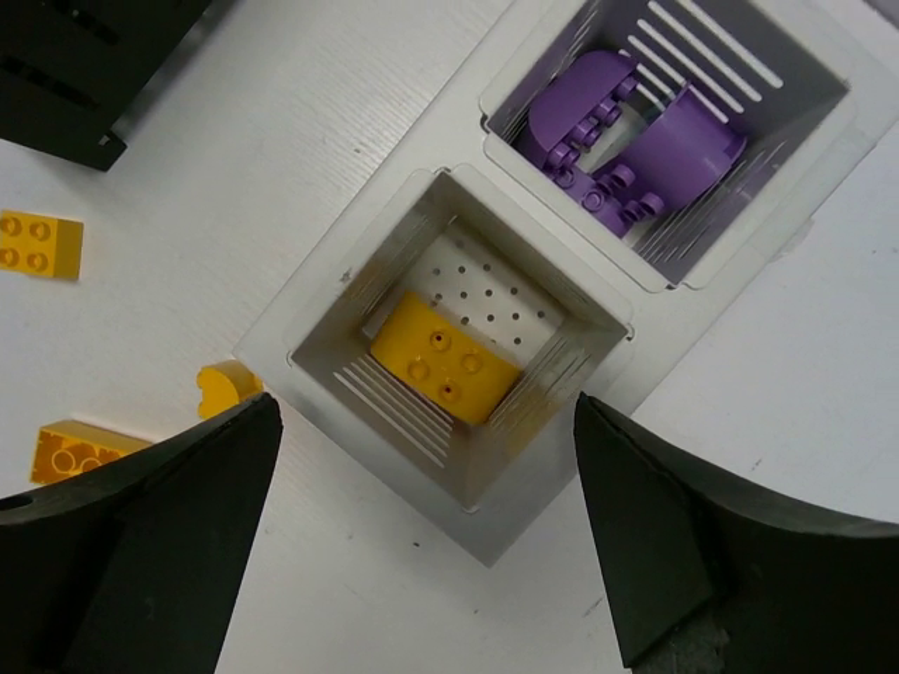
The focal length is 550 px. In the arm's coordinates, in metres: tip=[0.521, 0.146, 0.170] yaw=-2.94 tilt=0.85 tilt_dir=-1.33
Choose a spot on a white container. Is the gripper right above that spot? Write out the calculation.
White container: pixel (339, 301)
Where the gripper would land: (443, 376)
Gap right in the picture ~ -0.030 m
Gap up in the picture ~ 0.030 m
Picture right, in the arm's axes = (cos(yaw), sin(yaw)) = (cos(-2.94), sin(-2.94)) = (-0.980, -0.200)
Picture up, in the arm's axes = (-sin(yaw), cos(yaw)) = (0.200, -0.980)
Move = gap right * picture right + gap up * picture up = -0.030 * (-0.980, -0.200) + 0.030 * (0.200, -0.980) = (0.035, -0.023) m
Target = tip + move = (0.521, 0.146) + (0.035, -0.023) = (0.556, 0.123) m
Length of the move = sqrt(0.035**2 + (-0.023)**2) = 0.042 m
Lined up (within 0.02 m)? 0.042 >= 0.02, so no
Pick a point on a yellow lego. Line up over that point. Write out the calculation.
Yellow lego: pixel (443, 371)
Where the gripper would land: (443, 376)
Gap right in the picture ~ -0.001 m
Gap up in the picture ~ 0.002 m
Picture right, in the arm's axes = (cos(yaw), sin(yaw)) = (cos(-2.94), sin(-2.94)) = (-0.980, -0.200)
Picture up, in the arm's axes = (-sin(yaw), cos(yaw)) = (0.200, -0.980)
Move = gap right * picture right + gap up * picture up = -0.001 * (-0.980, -0.200) + 0.002 * (0.200, -0.980) = (0.001, -0.002) m
Target = tip + move = (0.521, 0.146) + (0.001, -0.002) = (0.522, 0.144) m
Length of the move = sqrt(0.001**2 + (-0.002)**2) = 0.002 m
Already lined up (within 0.02 m)? 0.002 < 0.02, so yes
